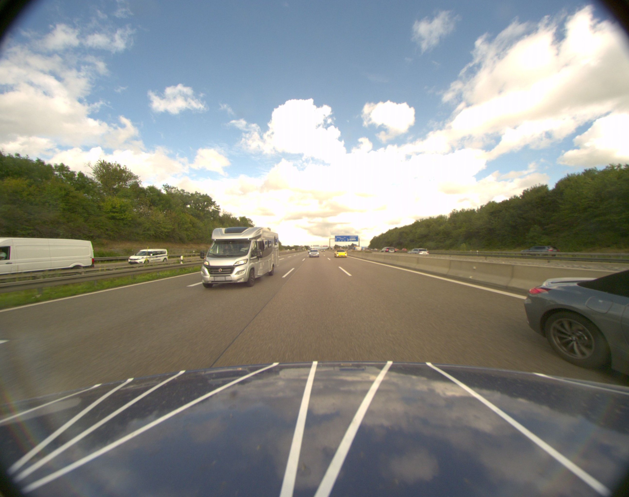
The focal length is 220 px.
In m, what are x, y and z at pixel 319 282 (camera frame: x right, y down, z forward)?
(0.19, 1.55, 10.78)

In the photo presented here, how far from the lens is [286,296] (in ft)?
25.9

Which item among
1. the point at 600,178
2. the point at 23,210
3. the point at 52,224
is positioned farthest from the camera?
the point at 600,178

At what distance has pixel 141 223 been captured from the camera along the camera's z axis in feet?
127

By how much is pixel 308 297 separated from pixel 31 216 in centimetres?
3262

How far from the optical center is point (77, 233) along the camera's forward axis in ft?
86.0

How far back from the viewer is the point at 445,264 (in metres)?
11.4

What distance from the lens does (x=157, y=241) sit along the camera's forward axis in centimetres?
4116

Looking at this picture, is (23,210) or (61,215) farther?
(61,215)

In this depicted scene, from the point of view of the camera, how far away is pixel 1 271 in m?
11.2

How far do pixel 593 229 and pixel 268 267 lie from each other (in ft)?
197

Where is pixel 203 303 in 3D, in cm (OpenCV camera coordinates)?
(-366, 170, 718)

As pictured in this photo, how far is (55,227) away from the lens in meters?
24.4

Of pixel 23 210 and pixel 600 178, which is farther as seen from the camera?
pixel 600 178

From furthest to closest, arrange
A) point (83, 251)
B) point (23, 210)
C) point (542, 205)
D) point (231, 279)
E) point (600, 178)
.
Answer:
point (542, 205), point (600, 178), point (23, 210), point (83, 251), point (231, 279)

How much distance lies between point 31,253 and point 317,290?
16.5 meters

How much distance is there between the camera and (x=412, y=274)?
12227 millimetres

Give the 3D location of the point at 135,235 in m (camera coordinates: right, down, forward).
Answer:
(-29.52, -2.49, 36.08)

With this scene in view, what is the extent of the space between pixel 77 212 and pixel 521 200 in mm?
85762

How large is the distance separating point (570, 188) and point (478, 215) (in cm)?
2664

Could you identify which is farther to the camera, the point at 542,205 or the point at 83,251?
the point at 542,205

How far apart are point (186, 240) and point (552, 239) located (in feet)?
259

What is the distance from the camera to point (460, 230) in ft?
250
